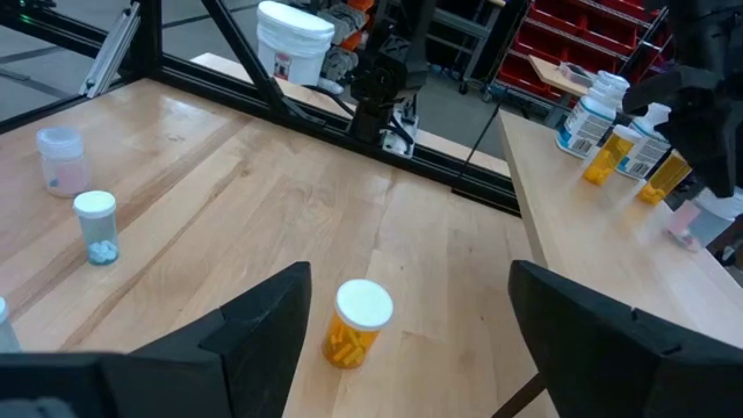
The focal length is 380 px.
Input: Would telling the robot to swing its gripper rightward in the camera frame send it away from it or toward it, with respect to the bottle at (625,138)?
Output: Toward it
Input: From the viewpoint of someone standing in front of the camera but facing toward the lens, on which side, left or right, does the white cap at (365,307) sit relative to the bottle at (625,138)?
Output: Right
